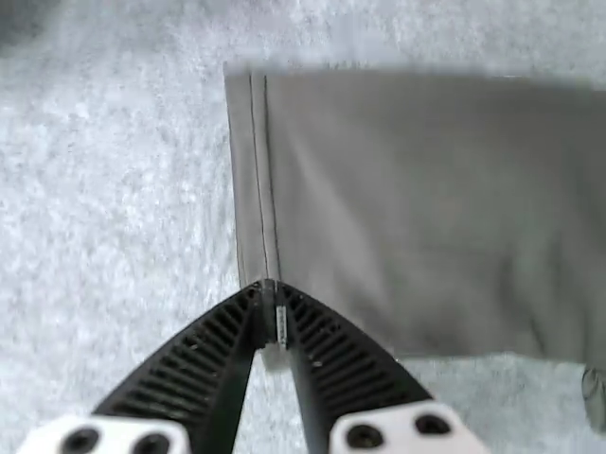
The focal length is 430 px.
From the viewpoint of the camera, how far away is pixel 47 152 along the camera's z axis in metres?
0.220

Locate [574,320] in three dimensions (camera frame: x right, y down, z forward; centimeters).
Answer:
(15.8, 5.5, 24.2)

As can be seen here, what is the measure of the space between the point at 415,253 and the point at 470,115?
7.4cm

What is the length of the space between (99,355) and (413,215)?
0.655ft

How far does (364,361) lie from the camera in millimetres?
93

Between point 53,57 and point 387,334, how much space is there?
0.225m

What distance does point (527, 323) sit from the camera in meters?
0.243

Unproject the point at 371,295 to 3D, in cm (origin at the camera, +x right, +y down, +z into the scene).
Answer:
(4.5, 4.1, 24.1)

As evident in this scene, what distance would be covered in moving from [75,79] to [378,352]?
0.634ft

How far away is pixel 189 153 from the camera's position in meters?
0.218

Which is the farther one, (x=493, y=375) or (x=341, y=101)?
(x=493, y=375)

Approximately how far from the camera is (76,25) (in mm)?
200

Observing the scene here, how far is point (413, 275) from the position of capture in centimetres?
23.6

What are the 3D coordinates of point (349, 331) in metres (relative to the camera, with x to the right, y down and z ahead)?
(0.014, 0.026, 0.103)

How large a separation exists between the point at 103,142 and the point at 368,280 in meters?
0.156

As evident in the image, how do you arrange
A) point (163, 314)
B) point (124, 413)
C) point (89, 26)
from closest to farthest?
1. point (124, 413)
2. point (89, 26)
3. point (163, 314)

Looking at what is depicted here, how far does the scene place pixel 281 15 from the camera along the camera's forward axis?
197mm

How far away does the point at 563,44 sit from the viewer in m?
0.198

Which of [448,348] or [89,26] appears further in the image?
[448,348]

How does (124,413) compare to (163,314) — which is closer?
(124,413)

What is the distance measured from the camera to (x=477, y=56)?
0.659ft

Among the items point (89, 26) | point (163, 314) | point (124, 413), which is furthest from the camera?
point (163, 314)

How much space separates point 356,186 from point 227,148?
0.225 ft
